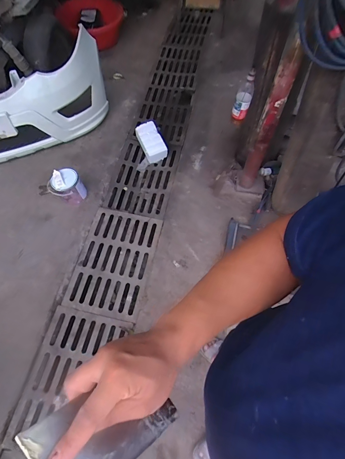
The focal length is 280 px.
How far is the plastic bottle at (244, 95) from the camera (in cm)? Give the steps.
Edges: (253, 68), (235, 122)
True span ≈ 24.4 cm
Span in pixels = √((253 − 235)² + (122 − 68)²) = 57 px
Depth = focal length × true span / span in pixels = 280 × 24.4 / 57 = 119.9 cm
